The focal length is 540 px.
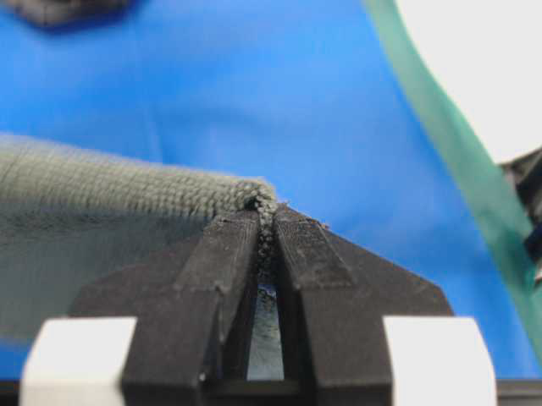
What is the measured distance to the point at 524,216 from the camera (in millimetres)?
448

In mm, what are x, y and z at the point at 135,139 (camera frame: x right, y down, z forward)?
(-116, -56, 498)

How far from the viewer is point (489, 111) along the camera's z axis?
50.0 centimetres

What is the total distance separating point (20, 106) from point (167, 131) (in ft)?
0.490

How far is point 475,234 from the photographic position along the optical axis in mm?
443

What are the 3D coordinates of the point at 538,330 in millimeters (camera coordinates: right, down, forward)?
(208, 99, 403)

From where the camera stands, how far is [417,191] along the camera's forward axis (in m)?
0.463

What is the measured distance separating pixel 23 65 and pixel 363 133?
347 millimetres

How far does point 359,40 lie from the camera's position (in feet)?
1.776

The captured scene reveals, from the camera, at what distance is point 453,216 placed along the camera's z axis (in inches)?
17.80

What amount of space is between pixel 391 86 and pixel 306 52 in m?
0.092

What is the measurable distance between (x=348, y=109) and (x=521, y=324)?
0.769 feet

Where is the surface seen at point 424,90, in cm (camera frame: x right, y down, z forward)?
(15.5, -10.4, 51.2)

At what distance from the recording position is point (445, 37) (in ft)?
1.780

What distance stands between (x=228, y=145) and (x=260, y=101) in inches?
2.23

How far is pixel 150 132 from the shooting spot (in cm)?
50.1

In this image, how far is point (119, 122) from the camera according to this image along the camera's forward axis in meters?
0.508
